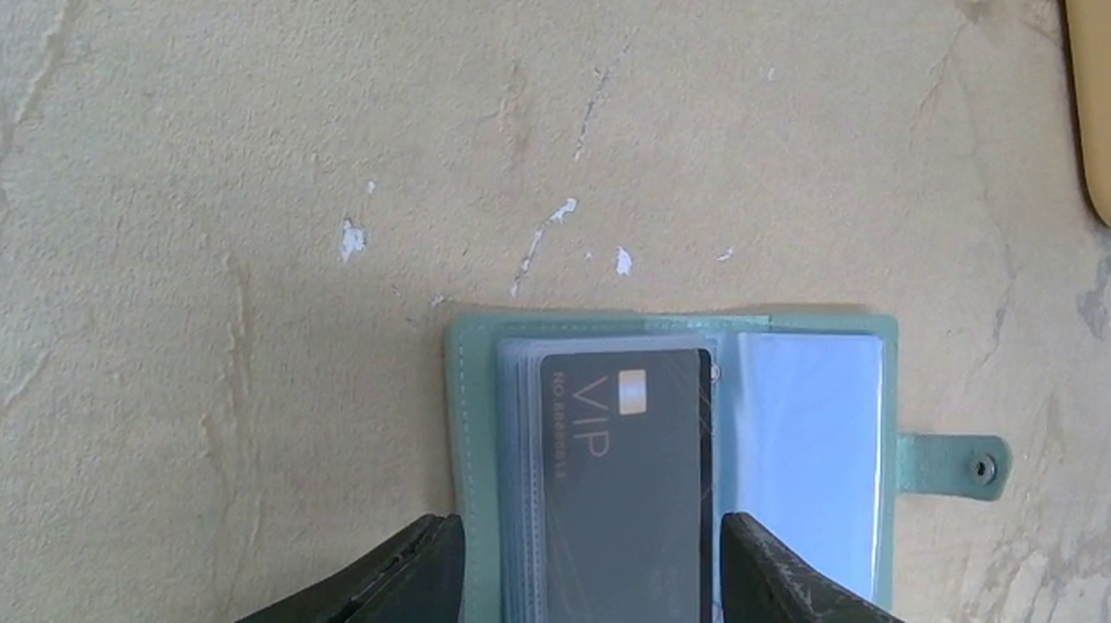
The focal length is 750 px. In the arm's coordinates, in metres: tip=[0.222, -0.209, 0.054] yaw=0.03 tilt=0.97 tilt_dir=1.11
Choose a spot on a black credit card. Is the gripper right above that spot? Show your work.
Black credit card: at (624, 398)
Where the gripper would land: (520, 511)
Offset right in the image ≈ 0.029 m
Offset up in the image ≈ 0.025 m
Image right, in the arm's axes = (cos(yaw), sin(yaw)) = (cos(0.03), sin(0.03)) = (1.000, 0.030)
Image up, in the arm's axes = (-sin(yaw), cos(yaw)) = (-0.030, 1.000)
Move = offset right × image right + offset up × image up = 0.029 × (1.000, 0.030) + 0.025 × (-0.030, 1.000) = (0.028, 0.026) m
Target = tip + move = (0.222, -0.209) + (0.028, 0.026) = (0.250, -0.183) m
Distance to move = √(0.028² + 0.026²) = 0.038 m
Lined up (within 0.02 m)? 0.038 ≥ 0.02, so no
